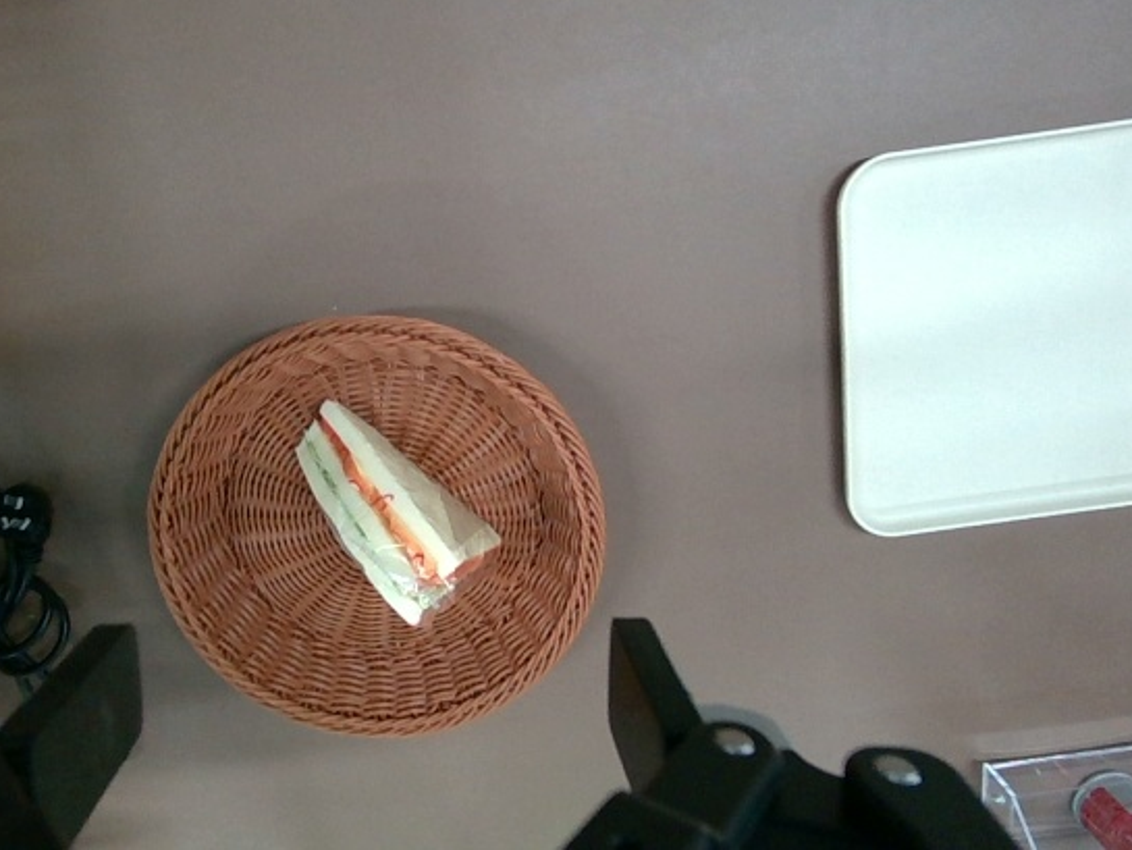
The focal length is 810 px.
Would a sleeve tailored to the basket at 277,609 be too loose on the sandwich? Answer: yes
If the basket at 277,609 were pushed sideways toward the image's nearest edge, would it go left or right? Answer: left
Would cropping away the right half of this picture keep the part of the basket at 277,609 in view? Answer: yes
